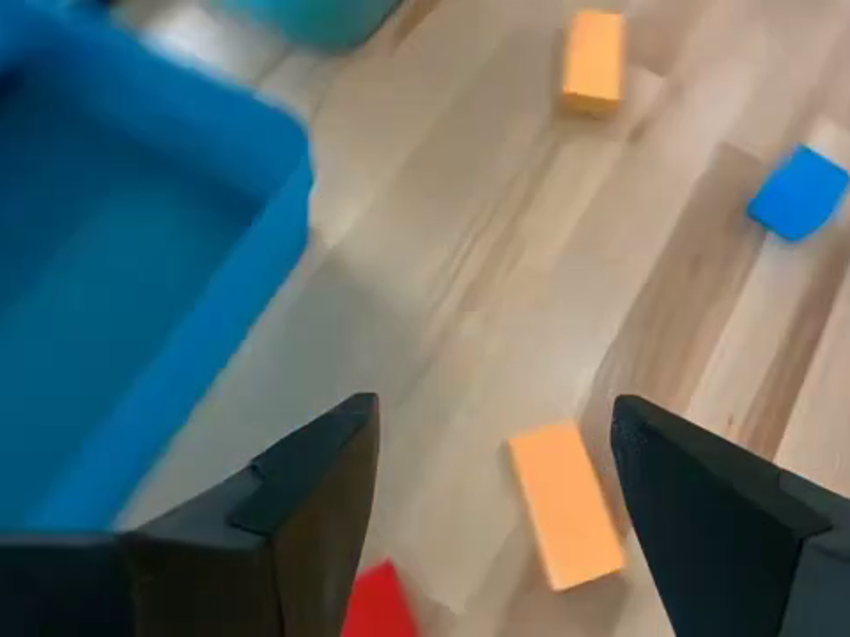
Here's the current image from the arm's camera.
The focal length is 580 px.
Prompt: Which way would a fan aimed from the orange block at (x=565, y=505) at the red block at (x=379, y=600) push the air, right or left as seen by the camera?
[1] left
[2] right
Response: 1

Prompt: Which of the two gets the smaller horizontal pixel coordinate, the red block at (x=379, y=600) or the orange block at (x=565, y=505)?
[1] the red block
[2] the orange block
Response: 1

